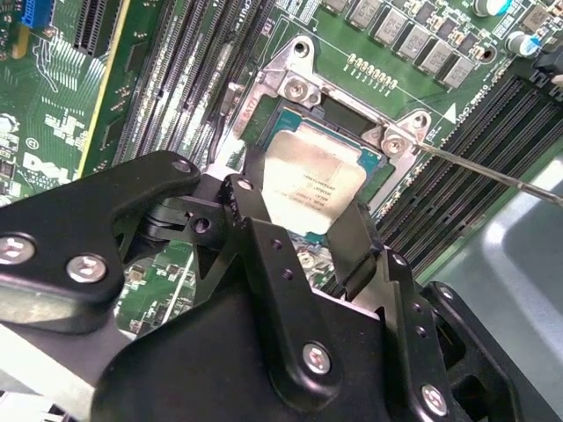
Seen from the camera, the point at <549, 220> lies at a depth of 15 centimetres.
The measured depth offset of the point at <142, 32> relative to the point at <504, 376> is 3 centimetres.
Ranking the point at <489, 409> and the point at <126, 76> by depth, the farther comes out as the point at <126, 76>.
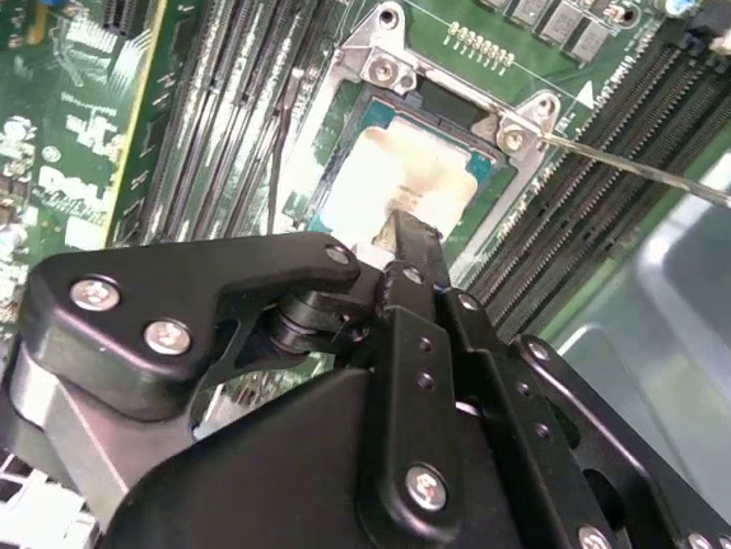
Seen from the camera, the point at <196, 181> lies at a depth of 17 centimetres.
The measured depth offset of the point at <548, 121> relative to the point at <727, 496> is 3 centimetres.
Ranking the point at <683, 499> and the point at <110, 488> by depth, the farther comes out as the point at <683, 499>.
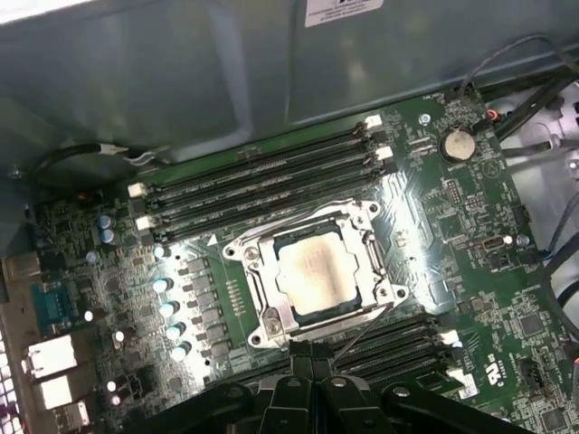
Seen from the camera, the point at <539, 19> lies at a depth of 19 centimetres.
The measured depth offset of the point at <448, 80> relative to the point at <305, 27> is 10 centimetres.
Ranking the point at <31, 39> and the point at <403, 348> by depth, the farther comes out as the point at <403, 348>.
